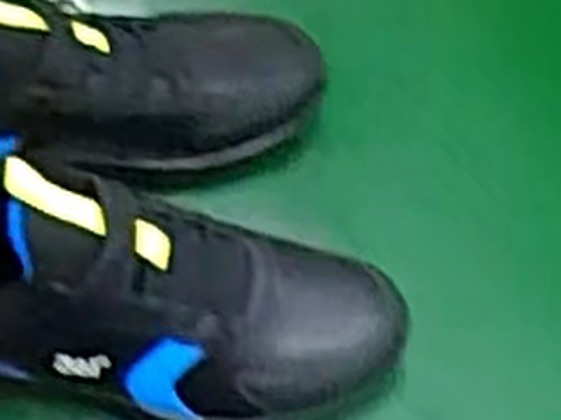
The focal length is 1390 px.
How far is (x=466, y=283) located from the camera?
32.17 inches

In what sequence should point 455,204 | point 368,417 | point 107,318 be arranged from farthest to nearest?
1. point 455,204
2. point 368,417
3. point 107,318

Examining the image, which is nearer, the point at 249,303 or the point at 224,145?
the point at 249,303

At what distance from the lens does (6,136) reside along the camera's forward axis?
703mm

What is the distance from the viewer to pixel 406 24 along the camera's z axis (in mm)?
909

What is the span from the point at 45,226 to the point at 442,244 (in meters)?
0.270

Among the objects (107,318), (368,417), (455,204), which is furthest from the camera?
(455,204)

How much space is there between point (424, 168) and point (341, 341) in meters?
0.163

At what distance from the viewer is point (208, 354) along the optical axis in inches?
27.21

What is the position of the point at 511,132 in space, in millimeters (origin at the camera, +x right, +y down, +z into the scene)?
(140, -47, 868)

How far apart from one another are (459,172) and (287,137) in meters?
0.114

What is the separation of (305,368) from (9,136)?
19.2 centimetres

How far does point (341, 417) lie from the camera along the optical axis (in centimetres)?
73.3

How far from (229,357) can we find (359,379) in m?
0.073

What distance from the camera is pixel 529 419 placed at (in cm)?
78.6

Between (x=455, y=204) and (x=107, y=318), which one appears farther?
(x=455, y=204)

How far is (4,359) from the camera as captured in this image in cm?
67.9

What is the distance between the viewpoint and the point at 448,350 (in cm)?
78.8

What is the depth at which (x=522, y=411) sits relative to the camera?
0.786 meters

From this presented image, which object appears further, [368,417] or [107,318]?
[368,417]

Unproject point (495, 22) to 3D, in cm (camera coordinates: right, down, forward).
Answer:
(13.4, -11.8, 89.8)

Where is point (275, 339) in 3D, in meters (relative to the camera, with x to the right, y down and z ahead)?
(-0.003, 0.065, 0.697)

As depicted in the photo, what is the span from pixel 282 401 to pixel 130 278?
0.113 metres
